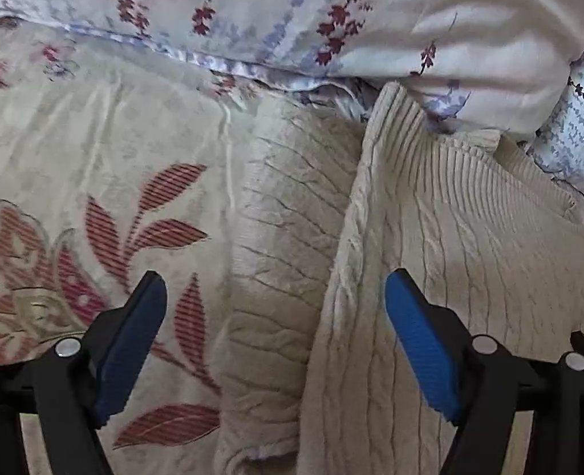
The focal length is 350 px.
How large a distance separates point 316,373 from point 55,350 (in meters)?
0.09

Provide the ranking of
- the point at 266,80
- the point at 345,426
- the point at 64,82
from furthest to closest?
the point at 266,80
the point at 64,82
the point at 345,426

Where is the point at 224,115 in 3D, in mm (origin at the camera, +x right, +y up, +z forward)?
(-35, 63, 173)

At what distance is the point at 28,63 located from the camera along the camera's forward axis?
0.14m

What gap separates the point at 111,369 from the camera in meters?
0.07

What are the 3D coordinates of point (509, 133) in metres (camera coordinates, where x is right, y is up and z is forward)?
(0.162, 0.070, 0.214)

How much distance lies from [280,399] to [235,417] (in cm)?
1.7

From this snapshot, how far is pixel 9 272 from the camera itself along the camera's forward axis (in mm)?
102

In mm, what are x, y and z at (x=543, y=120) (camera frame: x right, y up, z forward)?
(207, 86, 219)

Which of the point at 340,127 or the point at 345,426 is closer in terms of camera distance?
the point at 345,426

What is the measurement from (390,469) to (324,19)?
0.20 meters

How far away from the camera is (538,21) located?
0.482ft

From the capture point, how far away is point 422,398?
0.14m

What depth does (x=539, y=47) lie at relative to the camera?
165mm

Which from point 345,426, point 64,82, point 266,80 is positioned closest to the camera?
point 345,426

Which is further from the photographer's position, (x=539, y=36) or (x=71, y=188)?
(x=539, y=36)

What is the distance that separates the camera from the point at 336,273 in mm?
139

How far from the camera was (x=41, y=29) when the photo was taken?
5.69 inches

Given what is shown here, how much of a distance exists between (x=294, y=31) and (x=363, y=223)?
96 mm

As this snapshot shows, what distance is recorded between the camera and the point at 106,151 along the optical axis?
140 mm

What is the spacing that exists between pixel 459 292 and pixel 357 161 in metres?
0.09

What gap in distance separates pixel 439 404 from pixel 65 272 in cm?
13.1
